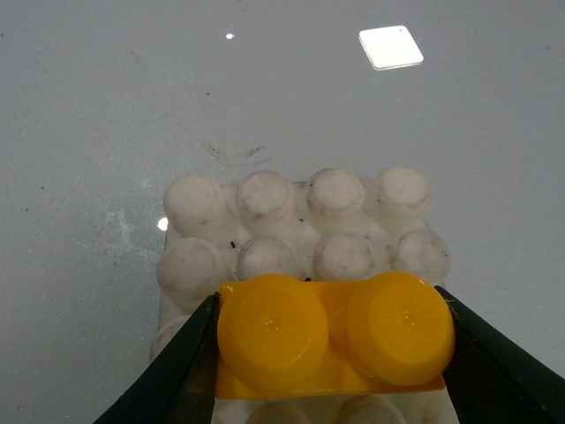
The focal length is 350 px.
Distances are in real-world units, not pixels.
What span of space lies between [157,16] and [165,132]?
11.1 centimetres

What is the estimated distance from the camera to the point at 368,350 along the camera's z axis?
0.079 m

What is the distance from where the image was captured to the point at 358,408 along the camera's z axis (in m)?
0.114

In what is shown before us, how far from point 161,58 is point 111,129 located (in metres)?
0.065

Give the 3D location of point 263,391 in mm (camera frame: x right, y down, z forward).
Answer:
(-4, 41, 82)

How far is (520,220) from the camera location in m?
0.186

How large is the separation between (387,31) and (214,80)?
132 millimetres

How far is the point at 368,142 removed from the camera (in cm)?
20.5

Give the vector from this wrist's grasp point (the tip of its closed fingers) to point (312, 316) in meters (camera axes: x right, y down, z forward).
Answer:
(-0.002, 0.001, -0.022)

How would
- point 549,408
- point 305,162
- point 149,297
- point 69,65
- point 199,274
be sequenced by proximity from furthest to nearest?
point 69,65 → point 305,162 → point 149,297 → point 199,274 → point 549,408

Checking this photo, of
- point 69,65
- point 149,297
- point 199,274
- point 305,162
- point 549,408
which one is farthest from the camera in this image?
point 69,65

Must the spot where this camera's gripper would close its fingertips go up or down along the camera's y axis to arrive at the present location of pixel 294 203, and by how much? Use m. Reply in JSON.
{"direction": "up", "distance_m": 0.027}

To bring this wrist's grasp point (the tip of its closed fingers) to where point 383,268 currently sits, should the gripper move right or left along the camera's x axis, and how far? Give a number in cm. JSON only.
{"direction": "right", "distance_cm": 3.2}

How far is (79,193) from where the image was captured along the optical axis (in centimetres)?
18.5

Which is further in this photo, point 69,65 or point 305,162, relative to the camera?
point 69,65

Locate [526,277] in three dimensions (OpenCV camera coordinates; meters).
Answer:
(0.120, 0.030, 0.171)

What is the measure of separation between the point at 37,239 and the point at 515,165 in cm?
26.0

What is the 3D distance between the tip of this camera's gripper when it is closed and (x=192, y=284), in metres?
0.056

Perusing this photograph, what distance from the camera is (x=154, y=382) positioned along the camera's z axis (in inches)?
2.65

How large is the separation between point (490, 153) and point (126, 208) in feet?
0.679

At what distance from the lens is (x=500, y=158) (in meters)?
0.204

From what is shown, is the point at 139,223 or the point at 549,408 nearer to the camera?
the point at 549,408

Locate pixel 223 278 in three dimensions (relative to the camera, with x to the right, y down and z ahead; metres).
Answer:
(-0.023, 0.024, 0.141)

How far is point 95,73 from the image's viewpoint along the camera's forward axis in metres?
0.226

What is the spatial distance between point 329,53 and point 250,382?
0.739ft

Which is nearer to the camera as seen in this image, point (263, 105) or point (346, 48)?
point (263, 105)

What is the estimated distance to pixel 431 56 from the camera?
0.800 feet
